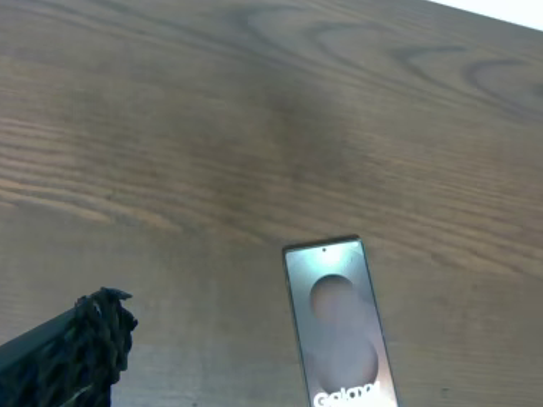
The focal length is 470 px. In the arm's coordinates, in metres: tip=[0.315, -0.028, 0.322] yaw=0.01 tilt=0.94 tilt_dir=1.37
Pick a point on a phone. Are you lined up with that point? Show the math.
Phone: pixel (331, 294)
Where the gripper would land if it went straight down: (230, 372)
Gap right in the picture: about 0.084 m
Gap up in the picture: about 0.068 m
Picture right, in the arm's axes = (cos(yaw), sin(yaw)) = (cos(0.01), sin(0.01)) = (1.000, 0.010)
Picture up, in the arm's axes = (-sin(yaw), cos(yaw)) = (-0.010, 1.000)
Move = gap right * picture right + gap up * picture up = 0.084 * (1.000, 0.010) + 0.068 * (-0.010, 1.000) = (0.083, 0.069) m
Goal = tip + move = (0.315, -0.028) + (0.083, 0.069) = (0.398, 0.041) m
Length of the move = sqrt(0.083^2 + 0.069^2) = 0.108 m
Lined up (within 0.02 m)? 0.108 >= 0.02, so no
